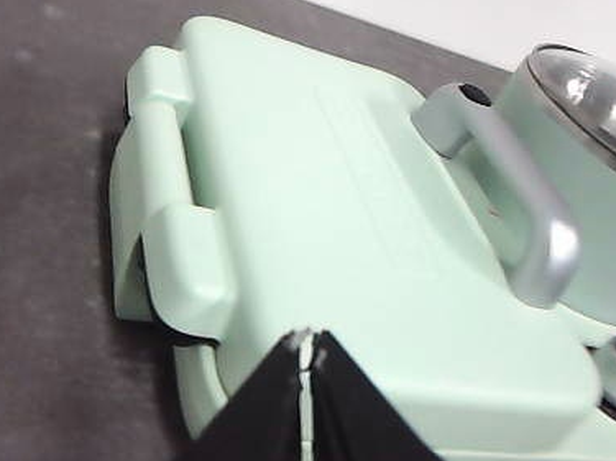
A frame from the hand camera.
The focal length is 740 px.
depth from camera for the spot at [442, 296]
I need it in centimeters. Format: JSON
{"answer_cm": 30.8}
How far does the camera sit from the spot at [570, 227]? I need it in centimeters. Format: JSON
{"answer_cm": 32.6}
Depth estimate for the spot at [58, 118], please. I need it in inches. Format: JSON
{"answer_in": 16.8}
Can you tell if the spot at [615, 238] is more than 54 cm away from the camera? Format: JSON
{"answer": false}
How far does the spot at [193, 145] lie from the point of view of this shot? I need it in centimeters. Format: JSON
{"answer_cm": 33.6}
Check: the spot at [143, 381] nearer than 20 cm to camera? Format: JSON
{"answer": false}
